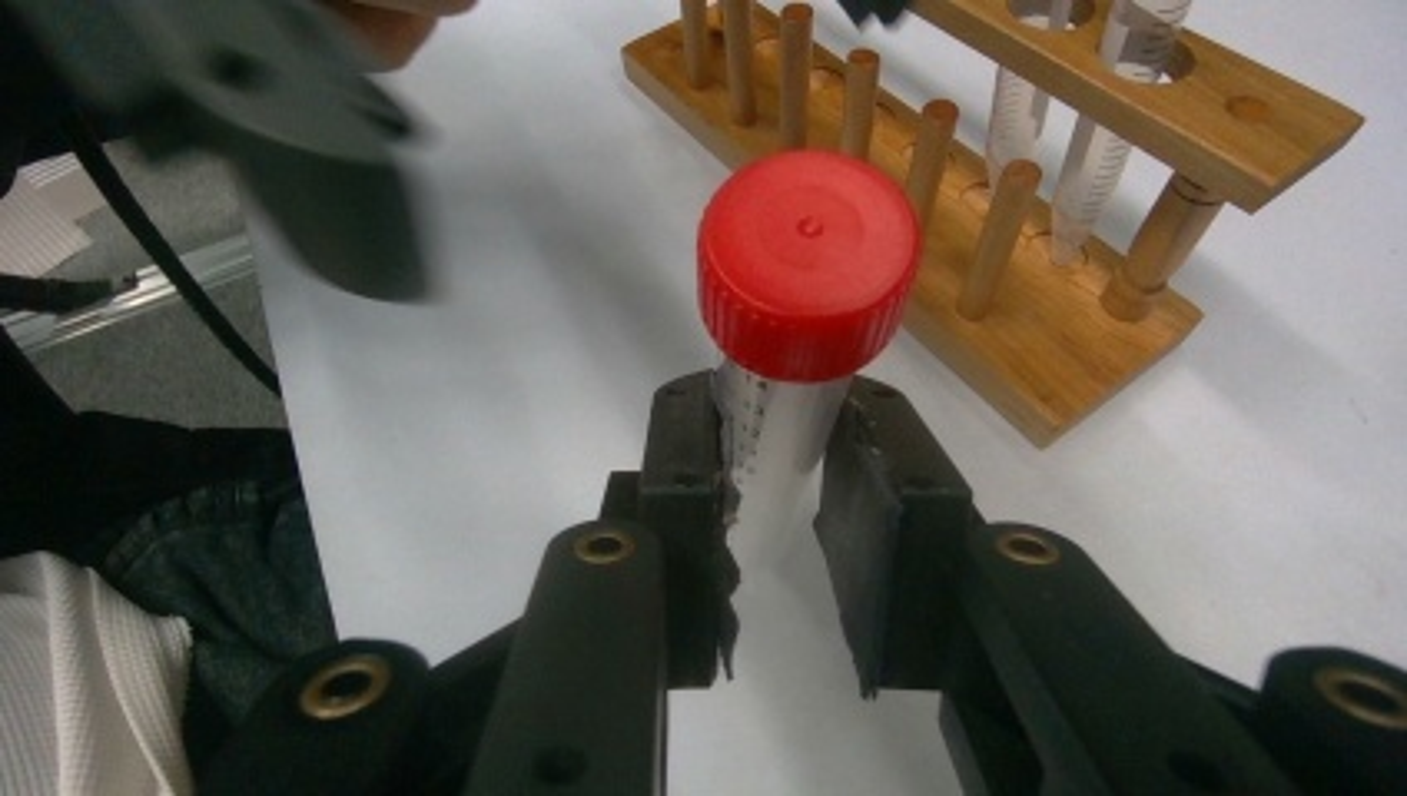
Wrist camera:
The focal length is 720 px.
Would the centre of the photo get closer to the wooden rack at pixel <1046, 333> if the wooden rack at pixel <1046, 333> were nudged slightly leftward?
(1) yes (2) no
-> 1
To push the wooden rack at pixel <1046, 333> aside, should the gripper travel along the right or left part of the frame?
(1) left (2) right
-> 2
